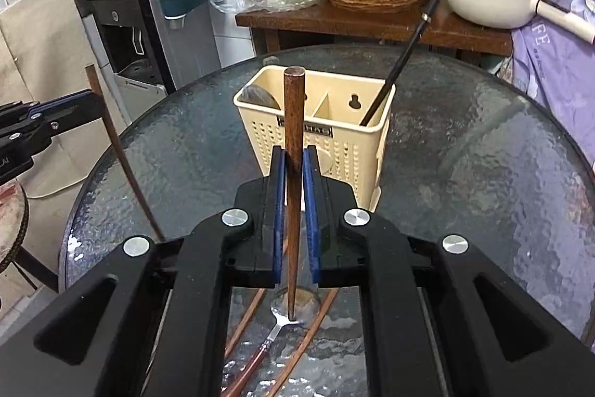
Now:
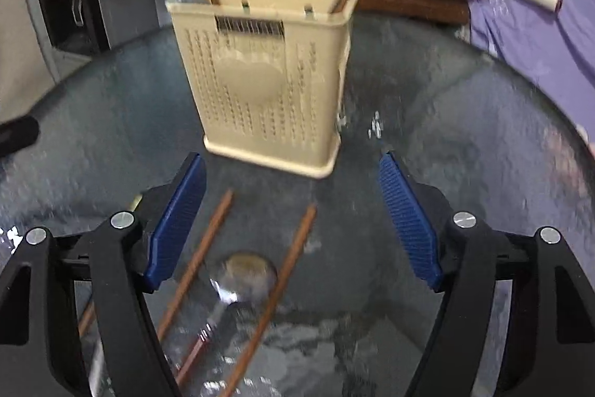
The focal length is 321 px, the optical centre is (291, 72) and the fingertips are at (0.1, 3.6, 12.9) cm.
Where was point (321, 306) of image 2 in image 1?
[352, 326]
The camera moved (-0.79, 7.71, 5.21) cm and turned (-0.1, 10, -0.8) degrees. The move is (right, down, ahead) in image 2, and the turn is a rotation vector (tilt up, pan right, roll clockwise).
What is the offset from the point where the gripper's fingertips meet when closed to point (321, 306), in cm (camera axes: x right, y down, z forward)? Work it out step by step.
Match in image 1: (352, 326)
Lens distortion: too large to triangulate
Depth by eye ≈ 17.9 cm
Right of the camera ≈ 2.1 cm
Down from the camera ≈ 16.3 cm
From the fingertips = (right, down, depth) - fingertips = (2.1, 16.3, 17.9) - (0.1, 3.6, 12.9) = (2.0, 12.7, 5.0) cm
Is that point where the fingertips would close? no
